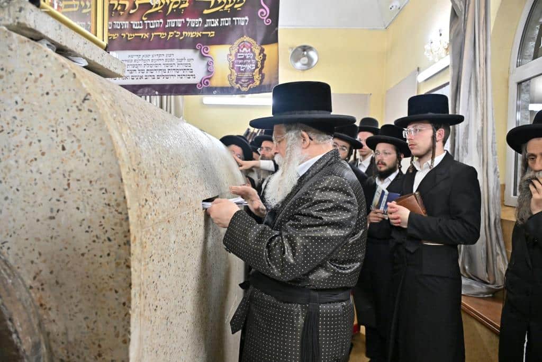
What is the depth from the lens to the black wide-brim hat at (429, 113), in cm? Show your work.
Edge pixels: (394, 122), (464, 118)
True size across the line of sight ≈ 38.2 cm
Apparent size = √((464 - 394)² + (122 - 118)²) = 70 px
Focal length ≈ 360 px
Distance = focal length · true size / apparent size = 360 · 38.2 / 70 = 196.5 cm
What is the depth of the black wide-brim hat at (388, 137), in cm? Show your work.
Edge pixels: (365, 142), (410, 152)
True size across the line of sight ≈ 32.8 cm
Apparent size = √((410 - 365)² + (152 - 142)²) = 46 px
Distance = focal length · true size / apparent size = 360 · 32.8 / 46 = 256.7 cm
